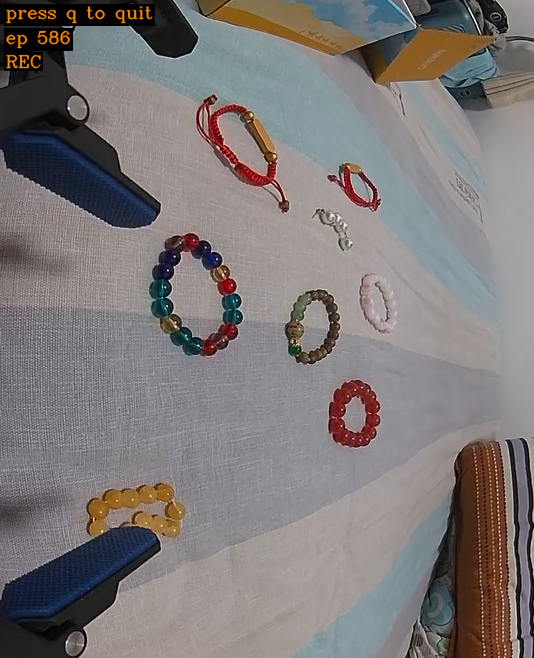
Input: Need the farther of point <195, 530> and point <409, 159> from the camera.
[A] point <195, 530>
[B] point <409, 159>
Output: B
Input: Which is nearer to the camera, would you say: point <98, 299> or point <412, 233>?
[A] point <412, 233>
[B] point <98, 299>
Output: B
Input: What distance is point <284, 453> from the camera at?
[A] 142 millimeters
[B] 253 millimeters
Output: B
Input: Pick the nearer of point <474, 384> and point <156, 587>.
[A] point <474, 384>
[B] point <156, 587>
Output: B
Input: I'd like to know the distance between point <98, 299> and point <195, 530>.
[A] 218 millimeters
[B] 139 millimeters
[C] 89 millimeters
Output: B
